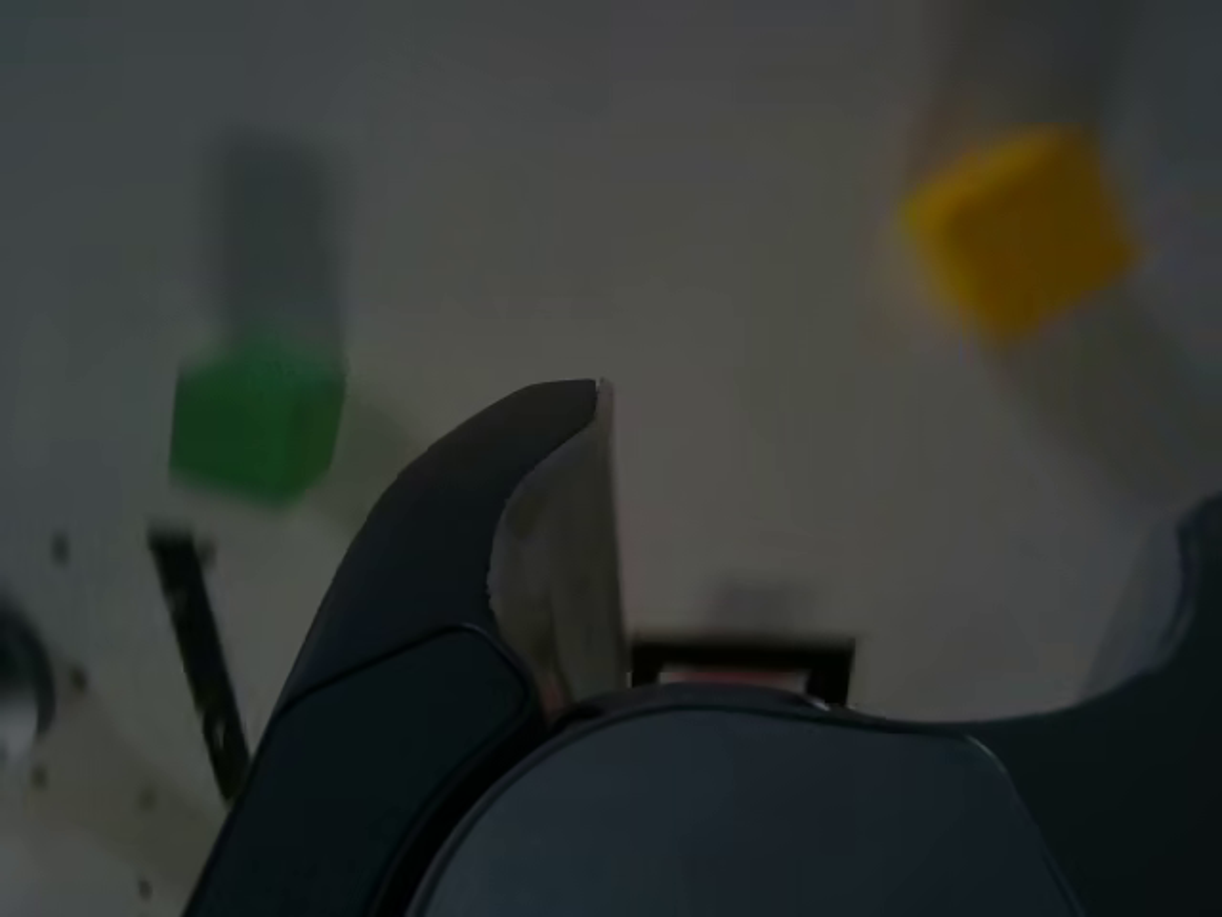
### Width of the matte green cube please. (in centimetres) A rough figure will do. Number only.
5

### distance from camera to the matte green cube in centimetres? A rough figure will do. Number only.
24

